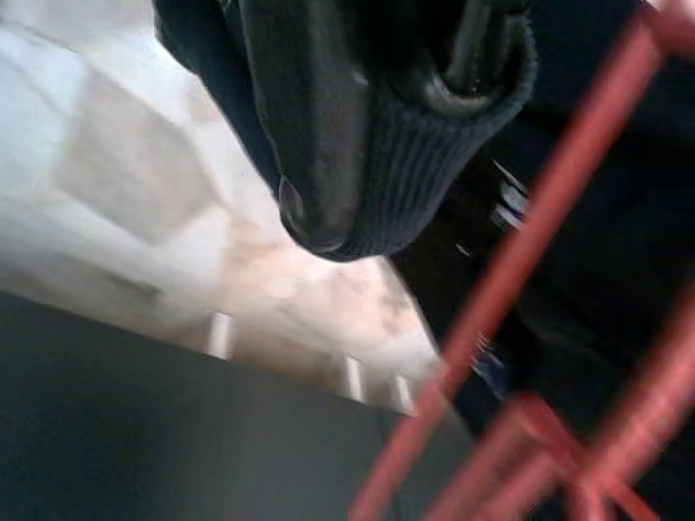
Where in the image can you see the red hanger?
(504,277)

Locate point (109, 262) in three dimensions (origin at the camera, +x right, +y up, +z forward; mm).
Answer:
(-496, 11, 889)

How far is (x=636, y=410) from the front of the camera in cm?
12.3

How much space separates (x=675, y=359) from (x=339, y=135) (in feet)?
0.373

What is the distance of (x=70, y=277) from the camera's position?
0.896m

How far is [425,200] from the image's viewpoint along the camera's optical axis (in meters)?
0.064

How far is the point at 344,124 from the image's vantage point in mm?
64

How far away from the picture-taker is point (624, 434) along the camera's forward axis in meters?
0.121

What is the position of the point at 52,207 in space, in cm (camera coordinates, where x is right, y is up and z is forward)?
(-58.9, 11.9, 85.2)

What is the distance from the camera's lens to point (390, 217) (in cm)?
6.6

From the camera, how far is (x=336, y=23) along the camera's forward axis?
57mm

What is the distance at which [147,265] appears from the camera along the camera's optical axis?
35.27 inches
